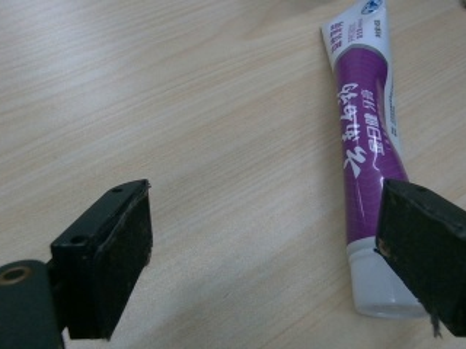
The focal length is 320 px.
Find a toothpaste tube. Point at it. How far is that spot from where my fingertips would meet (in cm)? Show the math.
Where the fingertips would meet: at (267, 195), depth ≈ 11.4 cm
Toothpaste tube: at (354, 32), depth ≈ 18.6 cm
Forward = object depth - fingertip depth = 18.6 - 11.4 = 7.2 cm
Right of the fingertips ≈ 5.8 cm
Down from the fingertips ≈ -9.2 cm
Distance = √(forward² + right² + down²) = √(7.2² + 5.8² + (-9.2)²) = 13.0 cm
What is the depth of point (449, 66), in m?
0.208
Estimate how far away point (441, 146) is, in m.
0.171
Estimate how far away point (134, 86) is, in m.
0.191
